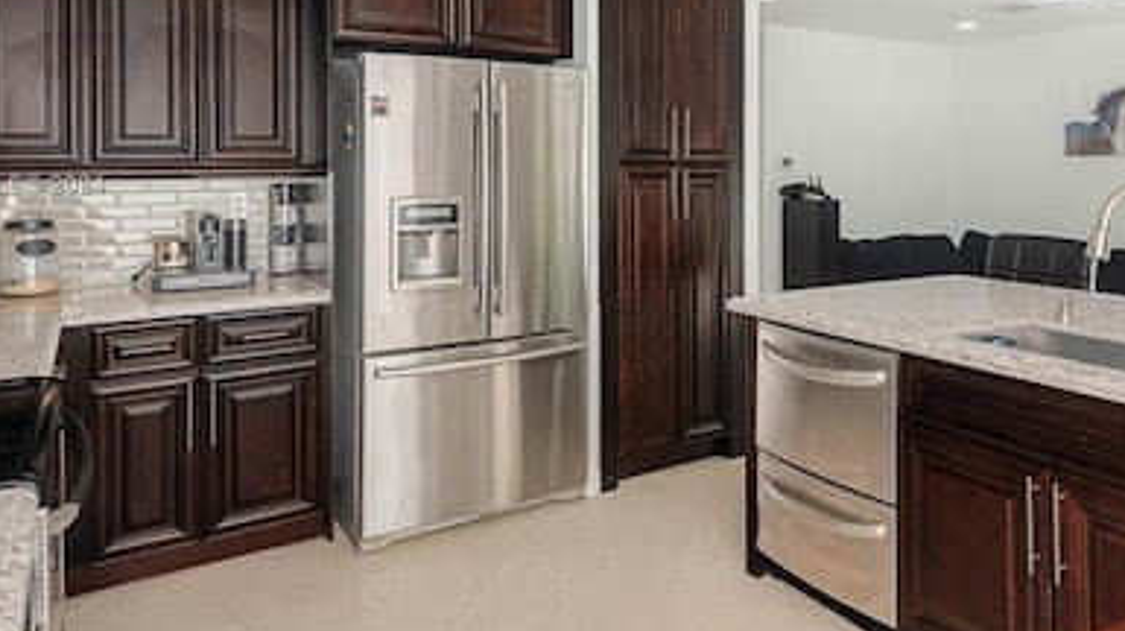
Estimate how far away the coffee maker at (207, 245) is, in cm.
342.0
